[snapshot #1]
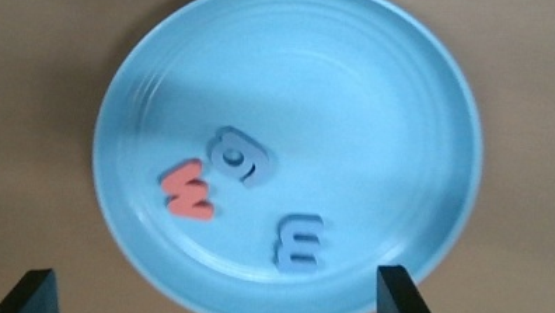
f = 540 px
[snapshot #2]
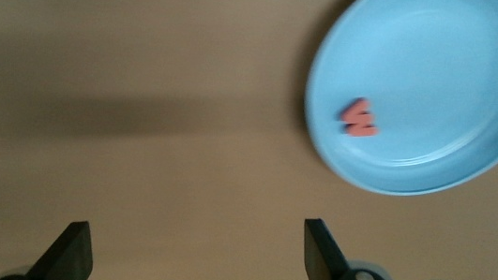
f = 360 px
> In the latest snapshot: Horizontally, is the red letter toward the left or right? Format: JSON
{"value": "right"}
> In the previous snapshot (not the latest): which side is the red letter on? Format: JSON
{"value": "left"}
